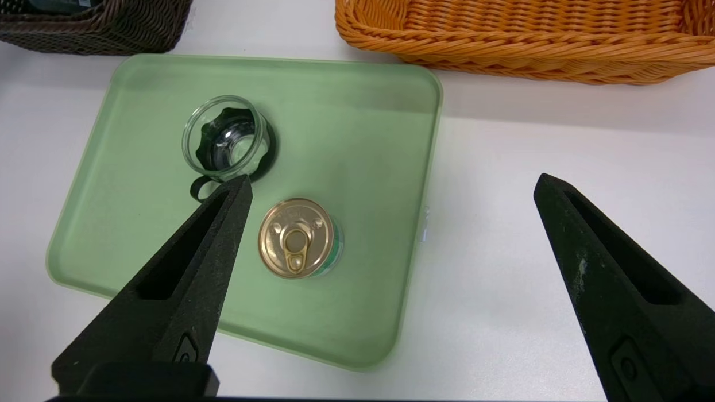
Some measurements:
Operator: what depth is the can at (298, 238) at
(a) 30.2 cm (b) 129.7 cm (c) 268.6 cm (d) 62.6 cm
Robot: a
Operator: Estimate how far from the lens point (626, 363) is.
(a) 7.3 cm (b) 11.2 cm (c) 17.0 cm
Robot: a
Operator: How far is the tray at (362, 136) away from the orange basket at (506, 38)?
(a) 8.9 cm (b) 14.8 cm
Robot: b
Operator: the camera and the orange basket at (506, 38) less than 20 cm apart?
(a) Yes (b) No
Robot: b
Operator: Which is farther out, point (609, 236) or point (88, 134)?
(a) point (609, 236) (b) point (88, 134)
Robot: b
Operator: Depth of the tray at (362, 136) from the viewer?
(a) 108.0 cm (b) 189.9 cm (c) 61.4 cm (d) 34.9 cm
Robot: d
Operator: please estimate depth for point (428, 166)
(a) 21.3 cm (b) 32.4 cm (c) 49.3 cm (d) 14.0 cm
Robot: b
